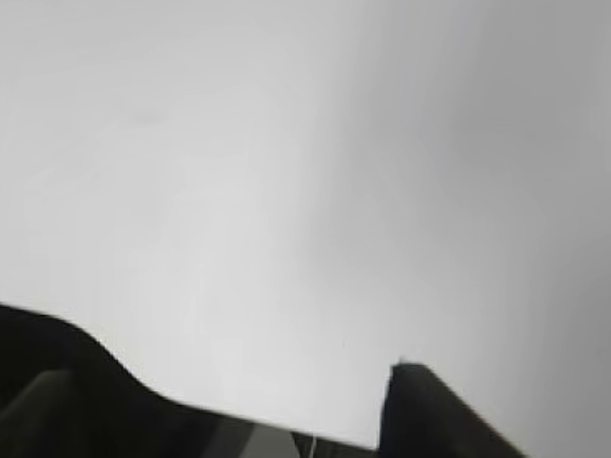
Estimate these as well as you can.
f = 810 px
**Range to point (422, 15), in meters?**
0.317

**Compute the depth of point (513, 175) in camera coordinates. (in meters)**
0.317

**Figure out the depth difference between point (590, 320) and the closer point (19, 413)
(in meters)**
0.220

